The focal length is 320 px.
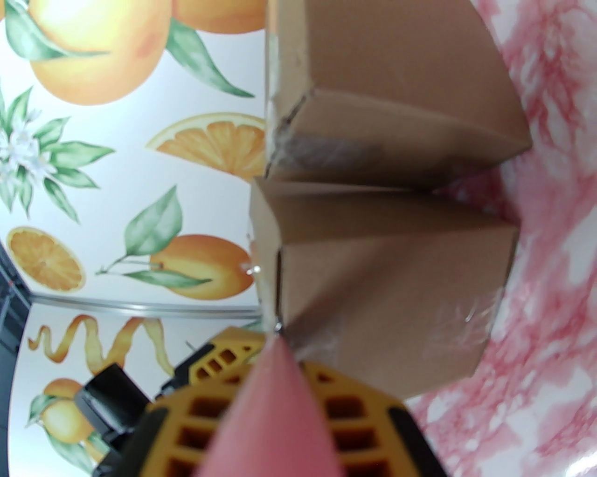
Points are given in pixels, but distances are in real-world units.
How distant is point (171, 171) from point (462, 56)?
21.03 inches

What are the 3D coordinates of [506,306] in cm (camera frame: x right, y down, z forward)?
(16.8, 6.1, 17.4)

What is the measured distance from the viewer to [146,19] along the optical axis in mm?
361

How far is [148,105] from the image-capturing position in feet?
1.538

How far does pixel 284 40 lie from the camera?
152 millimetres

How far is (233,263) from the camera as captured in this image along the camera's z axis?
2.545 feet

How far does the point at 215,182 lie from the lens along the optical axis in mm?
600

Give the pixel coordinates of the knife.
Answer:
[275,410]

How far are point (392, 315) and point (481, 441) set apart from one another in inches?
6.68

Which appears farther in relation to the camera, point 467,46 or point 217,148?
point 217,148

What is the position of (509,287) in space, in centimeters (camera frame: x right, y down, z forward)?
(16.8, 4.7, 17.4)

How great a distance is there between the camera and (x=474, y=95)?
0.451ft

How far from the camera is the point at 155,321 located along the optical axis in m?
0.866

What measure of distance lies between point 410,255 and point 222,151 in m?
0.460

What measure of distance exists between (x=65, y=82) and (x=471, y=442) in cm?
74.3

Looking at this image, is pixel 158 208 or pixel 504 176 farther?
pixel 158 208

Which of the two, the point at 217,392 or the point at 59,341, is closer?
the point at 217,392

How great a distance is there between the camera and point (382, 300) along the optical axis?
15.7cm
